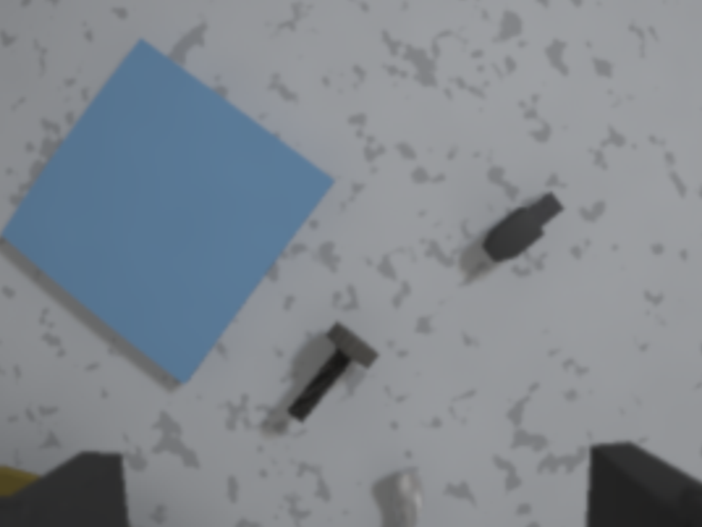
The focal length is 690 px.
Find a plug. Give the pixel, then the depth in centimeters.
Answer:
[519, 229], 23.7 centimeters

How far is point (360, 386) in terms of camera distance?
0.25 metres

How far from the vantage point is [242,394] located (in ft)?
0.81

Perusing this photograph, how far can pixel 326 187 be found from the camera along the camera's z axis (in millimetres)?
240

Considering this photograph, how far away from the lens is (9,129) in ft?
0.80

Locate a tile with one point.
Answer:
(166, 208)

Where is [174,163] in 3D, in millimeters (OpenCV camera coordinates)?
(-63, -35, 239)

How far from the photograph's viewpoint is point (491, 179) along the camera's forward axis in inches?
9.82

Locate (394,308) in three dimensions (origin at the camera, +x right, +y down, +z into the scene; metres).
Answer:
(0.016, 0.016, 0.249)

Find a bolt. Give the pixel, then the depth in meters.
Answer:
[333, 368], 0.236 meters

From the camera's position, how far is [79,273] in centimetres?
23.8

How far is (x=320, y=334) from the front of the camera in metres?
0.25

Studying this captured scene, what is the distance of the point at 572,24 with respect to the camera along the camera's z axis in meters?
0.25
